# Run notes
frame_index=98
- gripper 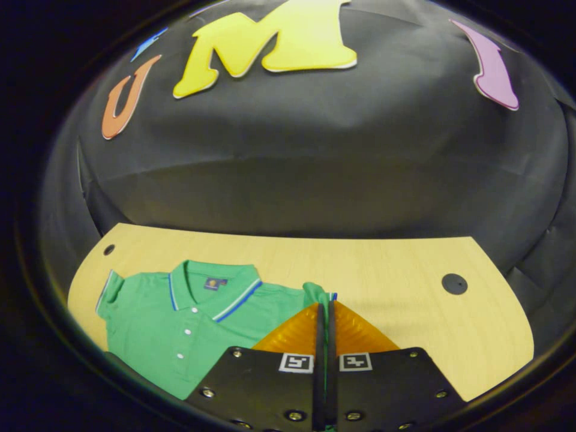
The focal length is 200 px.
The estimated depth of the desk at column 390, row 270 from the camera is 27 cm.
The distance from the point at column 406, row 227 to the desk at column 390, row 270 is 12 cm.
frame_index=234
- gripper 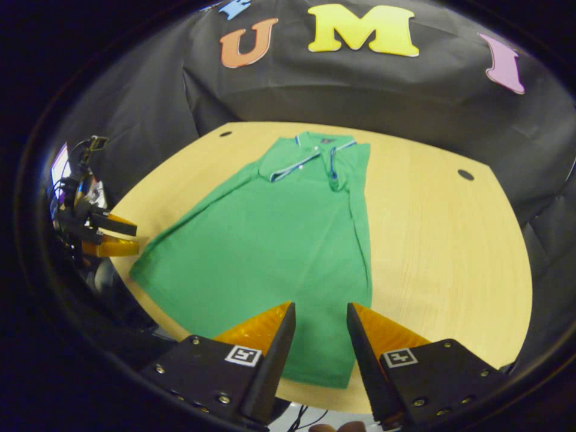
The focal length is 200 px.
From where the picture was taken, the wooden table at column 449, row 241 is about 24 cm away.
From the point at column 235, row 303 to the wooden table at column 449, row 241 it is 36 cm.
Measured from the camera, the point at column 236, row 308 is 22 cm away.
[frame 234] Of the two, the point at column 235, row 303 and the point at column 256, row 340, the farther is the point at column 235, row 303.
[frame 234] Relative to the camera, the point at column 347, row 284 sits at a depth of 23 cm.
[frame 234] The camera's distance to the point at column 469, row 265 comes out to 20 cm.
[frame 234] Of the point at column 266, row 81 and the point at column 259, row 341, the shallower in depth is the point at column 259, row 341.
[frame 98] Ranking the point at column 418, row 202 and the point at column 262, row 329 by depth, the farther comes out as the point at column 418, row 202.
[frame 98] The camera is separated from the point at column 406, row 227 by 32 cm.
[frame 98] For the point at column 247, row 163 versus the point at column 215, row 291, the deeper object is the point at column 247, row 163.
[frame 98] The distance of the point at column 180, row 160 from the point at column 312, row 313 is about 37 cm.
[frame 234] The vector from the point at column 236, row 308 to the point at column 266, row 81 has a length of 77 cm.
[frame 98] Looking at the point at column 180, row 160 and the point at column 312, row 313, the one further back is the point at column 180, row 160.
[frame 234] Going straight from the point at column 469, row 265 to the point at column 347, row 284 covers 22 cm.
